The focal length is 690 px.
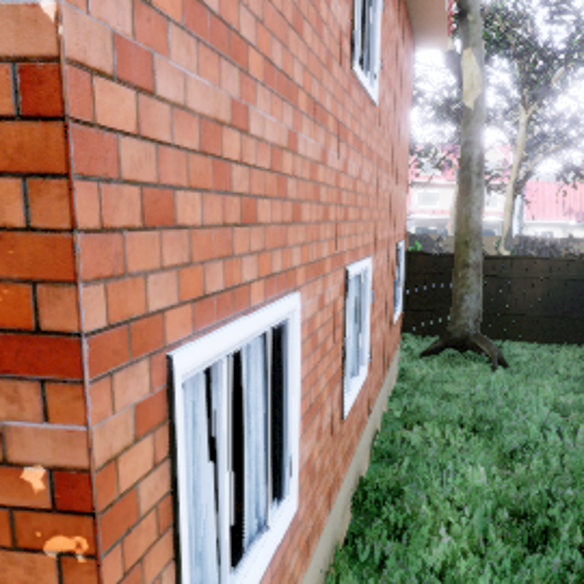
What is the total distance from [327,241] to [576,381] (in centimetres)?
1045

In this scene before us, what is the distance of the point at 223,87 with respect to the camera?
2.85m

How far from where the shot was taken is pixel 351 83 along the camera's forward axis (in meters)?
6.12

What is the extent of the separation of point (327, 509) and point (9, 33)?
479 centimetres

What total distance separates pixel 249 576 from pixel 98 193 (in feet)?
7.30

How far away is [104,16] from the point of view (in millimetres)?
1929

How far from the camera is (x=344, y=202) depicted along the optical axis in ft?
19.8

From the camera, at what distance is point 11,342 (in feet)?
6.08

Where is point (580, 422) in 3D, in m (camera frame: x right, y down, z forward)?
(4.82, 2.19, 10.94)

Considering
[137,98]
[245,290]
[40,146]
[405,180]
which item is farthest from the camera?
[405,180]

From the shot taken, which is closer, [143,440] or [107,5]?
[107,5]

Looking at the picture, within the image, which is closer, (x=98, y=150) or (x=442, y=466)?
(x=98, y=150)

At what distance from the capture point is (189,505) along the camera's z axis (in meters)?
2.94

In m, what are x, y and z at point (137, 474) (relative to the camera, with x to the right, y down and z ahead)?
(-0.47, 0.57, 2.09)

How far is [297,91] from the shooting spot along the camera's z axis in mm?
4115

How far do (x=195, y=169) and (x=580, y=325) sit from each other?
59.1 feet

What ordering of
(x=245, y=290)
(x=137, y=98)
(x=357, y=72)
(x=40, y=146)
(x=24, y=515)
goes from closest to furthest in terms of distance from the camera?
(x=40, y=146), (x=24, y=515), (x=137, y=98), (x=245, y=290), (x=357, y=72)

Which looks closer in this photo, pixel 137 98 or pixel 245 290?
pixel 137 98

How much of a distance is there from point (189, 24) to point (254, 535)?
2.56 m

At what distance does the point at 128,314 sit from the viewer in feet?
6.71

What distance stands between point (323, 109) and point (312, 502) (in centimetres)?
279

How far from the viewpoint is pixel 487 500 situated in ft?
23.5

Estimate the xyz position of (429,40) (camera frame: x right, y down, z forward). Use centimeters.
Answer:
(261, -454, 1357)
